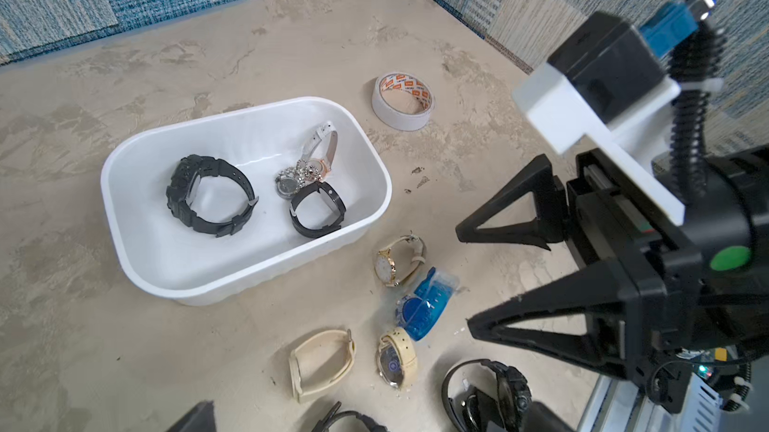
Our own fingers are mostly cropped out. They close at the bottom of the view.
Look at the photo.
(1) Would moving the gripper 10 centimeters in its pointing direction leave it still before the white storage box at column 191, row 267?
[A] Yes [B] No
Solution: [A]
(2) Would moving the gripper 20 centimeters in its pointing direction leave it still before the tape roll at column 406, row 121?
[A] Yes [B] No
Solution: [A]
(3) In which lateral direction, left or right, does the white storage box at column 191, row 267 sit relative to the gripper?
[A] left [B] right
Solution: [A]
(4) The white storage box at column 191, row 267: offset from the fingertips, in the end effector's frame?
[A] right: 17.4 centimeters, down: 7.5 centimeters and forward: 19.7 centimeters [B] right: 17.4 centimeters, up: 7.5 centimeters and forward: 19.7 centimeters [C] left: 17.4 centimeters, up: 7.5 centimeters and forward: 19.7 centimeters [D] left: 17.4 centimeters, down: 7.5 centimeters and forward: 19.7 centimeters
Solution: [D]
